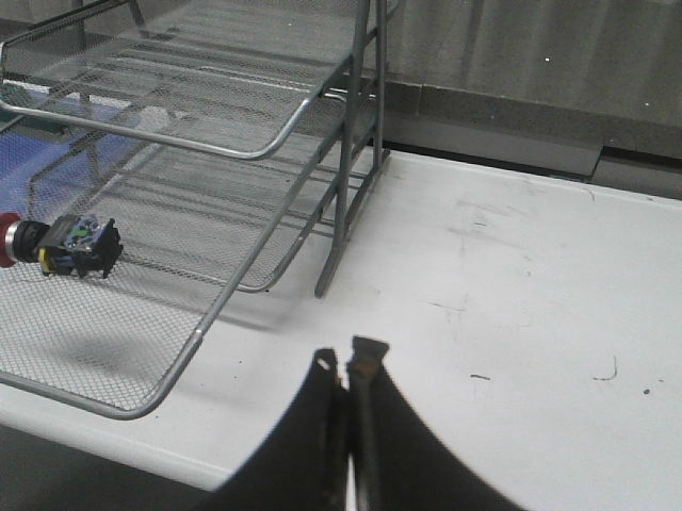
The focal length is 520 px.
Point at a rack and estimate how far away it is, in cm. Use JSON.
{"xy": [214, 138], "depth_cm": 37.5}
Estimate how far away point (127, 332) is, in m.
0.44
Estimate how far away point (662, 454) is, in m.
0.37
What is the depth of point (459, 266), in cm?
52.5
